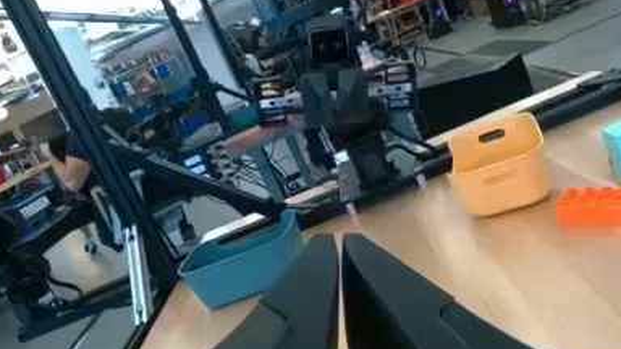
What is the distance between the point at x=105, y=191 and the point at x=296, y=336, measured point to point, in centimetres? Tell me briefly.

Looks like 76.3 cm.

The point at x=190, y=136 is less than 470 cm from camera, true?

yes

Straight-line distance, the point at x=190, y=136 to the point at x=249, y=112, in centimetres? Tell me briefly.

roughly 28.9 cm

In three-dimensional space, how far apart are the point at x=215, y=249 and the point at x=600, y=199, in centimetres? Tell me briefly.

Roughly 46.8 cm.

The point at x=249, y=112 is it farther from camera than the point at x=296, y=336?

yes

